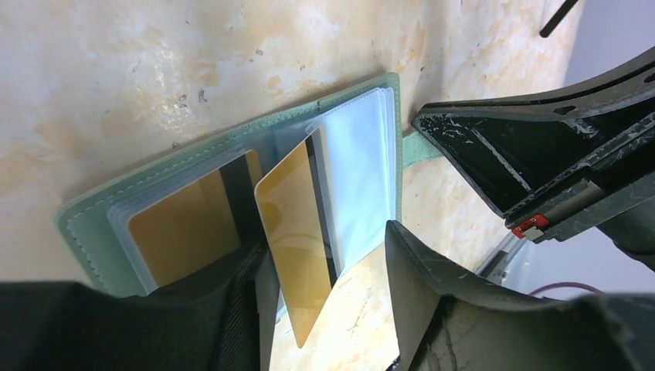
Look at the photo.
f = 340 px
> What's the camera depth reading for the tilted card at (297, 239)?
1) 3 cm
2) 14 cm
3) 7 cm
2)
> For alignment with the tilted card at (297, 239), is a rightward move of the end effector required?
1) No
2) Yes
1)
